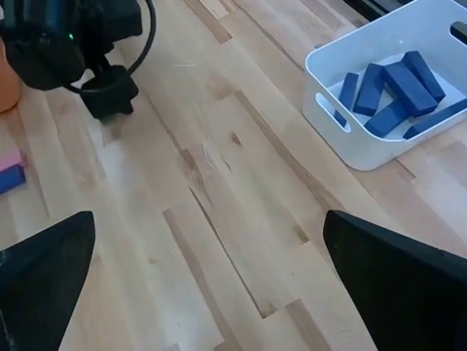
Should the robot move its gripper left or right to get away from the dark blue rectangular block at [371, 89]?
left
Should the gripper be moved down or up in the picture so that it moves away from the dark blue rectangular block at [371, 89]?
down
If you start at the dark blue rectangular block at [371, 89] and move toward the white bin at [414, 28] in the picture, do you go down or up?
up
